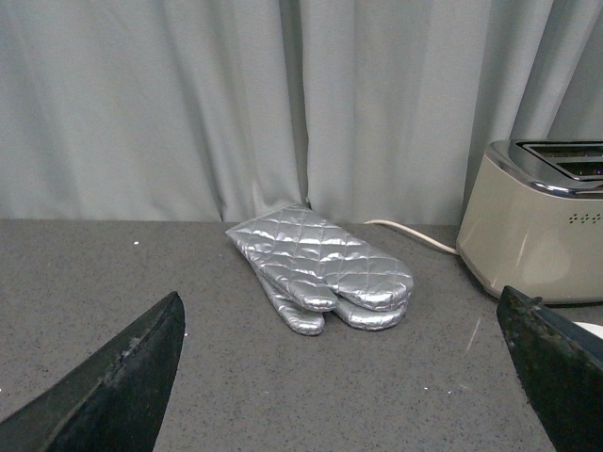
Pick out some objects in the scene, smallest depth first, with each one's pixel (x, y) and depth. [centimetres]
beige toaster: [532, 223]; 43.3 cm
silver oven mitt: [303, 321]; 44.7 cm
silver oven mitt: [310, 259]; 52.7 cm
gray curtain: [229, 110]; 57.1 cm

